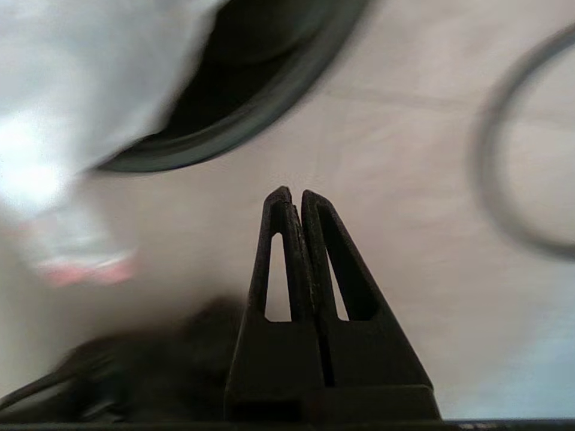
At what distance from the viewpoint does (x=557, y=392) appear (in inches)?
20.90

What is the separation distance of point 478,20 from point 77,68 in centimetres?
34.6

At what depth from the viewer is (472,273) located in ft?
1.55

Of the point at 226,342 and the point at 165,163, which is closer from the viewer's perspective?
the point at 165,163

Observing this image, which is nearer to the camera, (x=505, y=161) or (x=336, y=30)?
(x=336, y=30)

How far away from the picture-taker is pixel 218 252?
51.4cm

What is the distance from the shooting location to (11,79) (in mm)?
152

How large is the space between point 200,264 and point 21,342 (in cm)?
40.9

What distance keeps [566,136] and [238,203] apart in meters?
0.35

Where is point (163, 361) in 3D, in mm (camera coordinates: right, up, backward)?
(-135, -158, -412)

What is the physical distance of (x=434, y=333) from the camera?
517 millimetres

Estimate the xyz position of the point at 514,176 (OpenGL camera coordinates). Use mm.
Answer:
(236, 40, -413)

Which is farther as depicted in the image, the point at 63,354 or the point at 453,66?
the point at 63,354

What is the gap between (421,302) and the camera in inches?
19.66

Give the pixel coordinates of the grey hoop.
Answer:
[490,198]

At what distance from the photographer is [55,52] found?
6.20 inches

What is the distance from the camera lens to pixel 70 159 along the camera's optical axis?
0.17 m

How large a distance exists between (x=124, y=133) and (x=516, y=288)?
471mm
